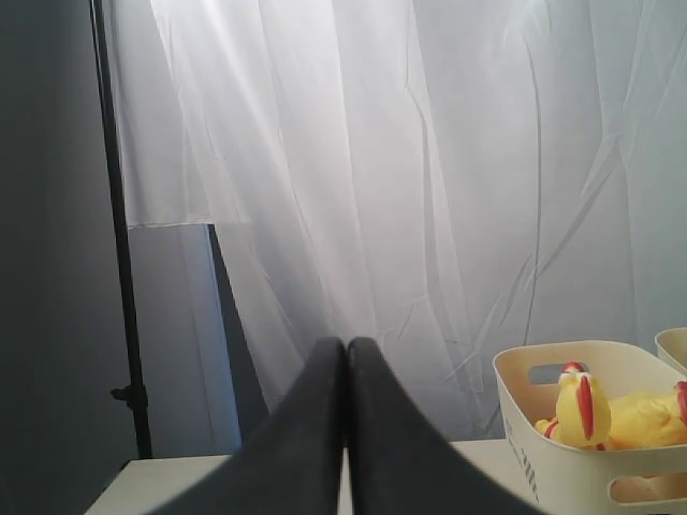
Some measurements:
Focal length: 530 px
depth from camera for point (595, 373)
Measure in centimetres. 67.0 cm
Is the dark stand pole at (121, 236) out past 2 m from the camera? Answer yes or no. no
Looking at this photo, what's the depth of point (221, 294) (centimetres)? 109.4 cm
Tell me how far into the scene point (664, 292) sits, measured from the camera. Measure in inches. 32.1 in
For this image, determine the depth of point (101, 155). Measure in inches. 40.6 in
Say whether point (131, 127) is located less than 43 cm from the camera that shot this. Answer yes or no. no
